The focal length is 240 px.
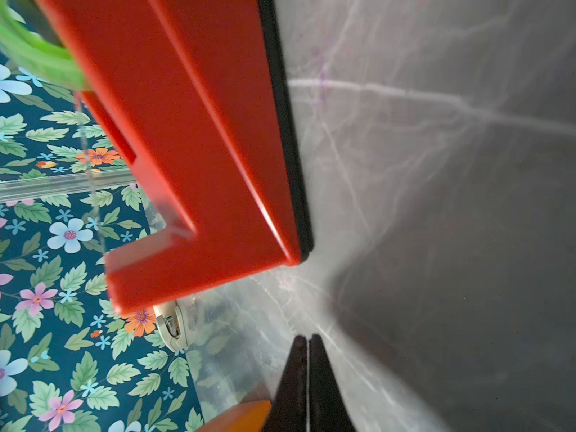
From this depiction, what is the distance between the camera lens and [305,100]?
90mm

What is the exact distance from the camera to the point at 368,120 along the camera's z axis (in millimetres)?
70

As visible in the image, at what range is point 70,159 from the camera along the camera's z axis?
64.3 cm

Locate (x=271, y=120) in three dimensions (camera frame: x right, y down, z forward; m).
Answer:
(-0.006, -0.033, 0.089)

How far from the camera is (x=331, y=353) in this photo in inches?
4.41

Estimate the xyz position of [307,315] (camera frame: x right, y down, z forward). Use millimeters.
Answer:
(11, 46, 121)

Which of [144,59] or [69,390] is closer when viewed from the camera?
[144,59]

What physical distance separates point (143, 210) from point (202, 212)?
2.782 feet

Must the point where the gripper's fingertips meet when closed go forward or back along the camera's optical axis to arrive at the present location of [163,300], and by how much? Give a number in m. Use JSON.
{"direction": "back", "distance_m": 0.017}

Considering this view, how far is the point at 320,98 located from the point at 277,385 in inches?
3.51

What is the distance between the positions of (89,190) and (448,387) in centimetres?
93.7

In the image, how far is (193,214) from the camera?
8.0cm

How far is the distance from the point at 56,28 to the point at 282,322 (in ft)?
0.473

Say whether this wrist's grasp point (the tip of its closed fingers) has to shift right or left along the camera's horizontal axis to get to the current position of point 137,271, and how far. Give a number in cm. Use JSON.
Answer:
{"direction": "left", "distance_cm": 5.1}

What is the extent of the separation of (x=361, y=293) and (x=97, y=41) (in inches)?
4.18

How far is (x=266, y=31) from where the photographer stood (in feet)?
0.292

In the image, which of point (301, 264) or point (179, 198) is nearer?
point (179, 198)

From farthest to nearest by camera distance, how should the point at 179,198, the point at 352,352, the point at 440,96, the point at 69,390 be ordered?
the point at 69,390 > the point at 352,352 > the point at 179,198 > the point at 440,96

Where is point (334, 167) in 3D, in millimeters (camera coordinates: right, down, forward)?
(17, -16, 85)

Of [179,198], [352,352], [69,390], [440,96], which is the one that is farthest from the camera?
[69,390]

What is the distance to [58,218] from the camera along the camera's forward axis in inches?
27.91

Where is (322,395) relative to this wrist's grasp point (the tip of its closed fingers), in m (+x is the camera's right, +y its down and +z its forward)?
(0.004, -0.003, -0.030)

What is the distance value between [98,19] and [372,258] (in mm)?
100

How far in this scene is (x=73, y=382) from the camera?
2.127 feet

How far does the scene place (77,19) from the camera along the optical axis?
0.063 m

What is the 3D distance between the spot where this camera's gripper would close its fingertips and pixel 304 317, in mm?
29

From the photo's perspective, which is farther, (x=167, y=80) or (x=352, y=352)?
(x=352, y=352)
